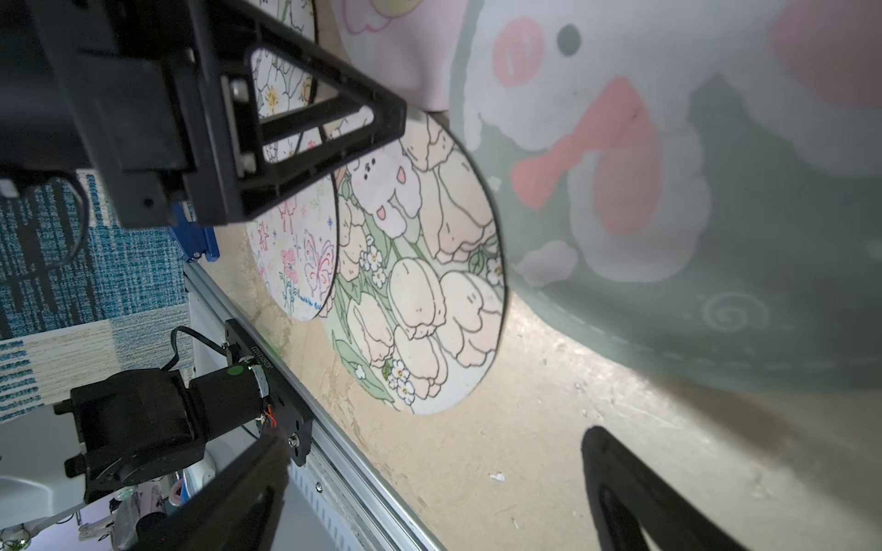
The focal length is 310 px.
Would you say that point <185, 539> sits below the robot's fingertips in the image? Yes.
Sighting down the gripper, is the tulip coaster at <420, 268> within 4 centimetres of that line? Yes.
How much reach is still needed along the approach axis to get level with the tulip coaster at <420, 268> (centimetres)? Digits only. 9.9
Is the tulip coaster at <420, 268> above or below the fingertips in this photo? Above.
